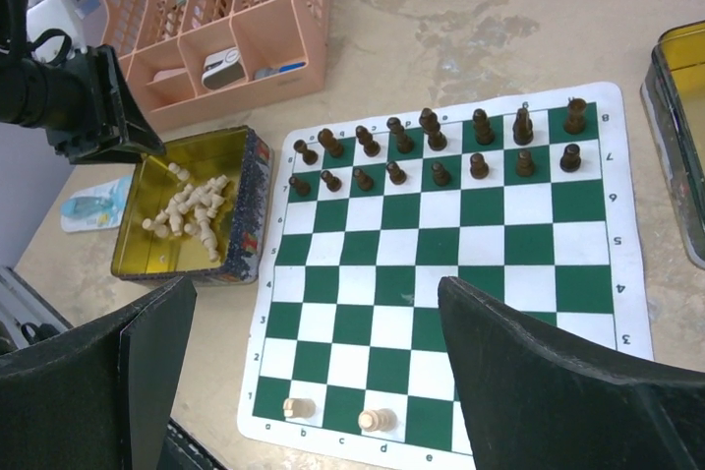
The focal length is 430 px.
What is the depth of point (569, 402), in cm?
7.2
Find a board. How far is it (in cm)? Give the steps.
Pixel: (533, 236)
Edge pixels: (256, 308), (641, 262)
Apparent size = sqrt((641 - 256)**2 + (308 - 262)**2) = 388 px
Real size ~ 33.4 cm
Depth = focal length * real size / apparent size = 430 * 33.4 / 388 = 37.0 cm
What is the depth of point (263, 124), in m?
0.535
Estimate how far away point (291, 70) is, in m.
0.486
